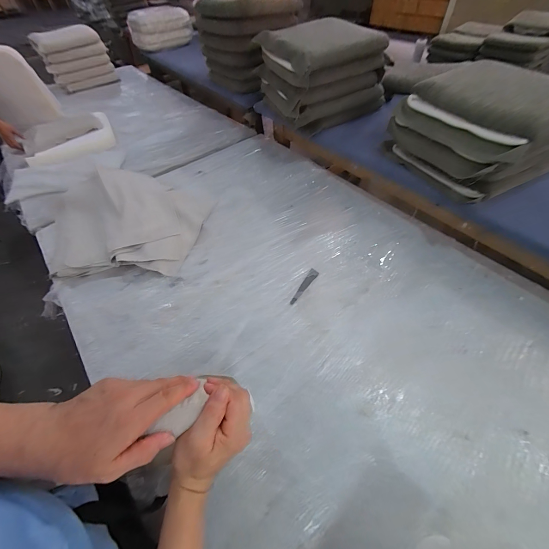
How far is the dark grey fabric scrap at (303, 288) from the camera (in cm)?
88.5
